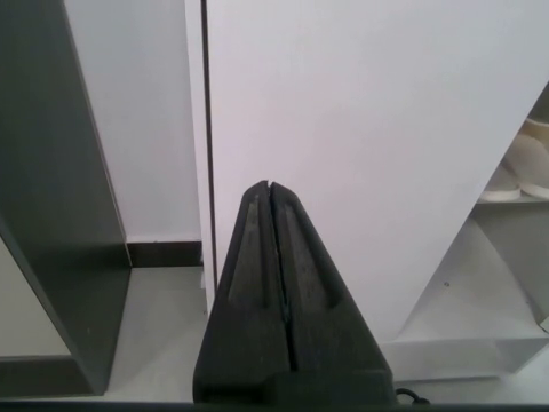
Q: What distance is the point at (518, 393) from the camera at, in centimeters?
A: About 71.7cm from the camera.
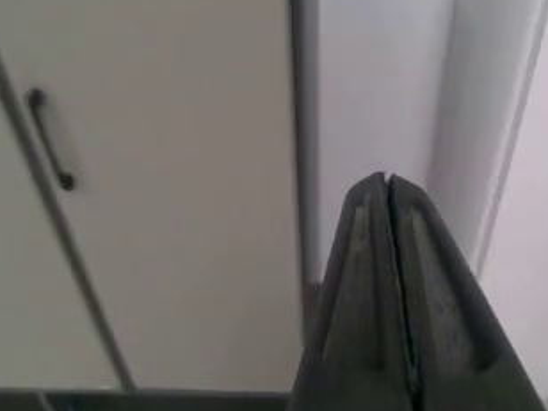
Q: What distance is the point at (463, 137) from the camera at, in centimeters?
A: About 72.8cm from the camera.
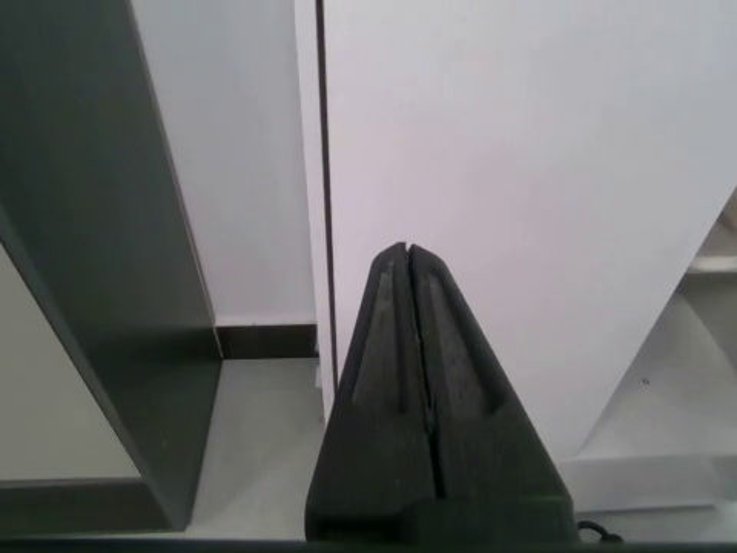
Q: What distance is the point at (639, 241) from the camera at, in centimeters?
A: About 36.3cm from the camera.
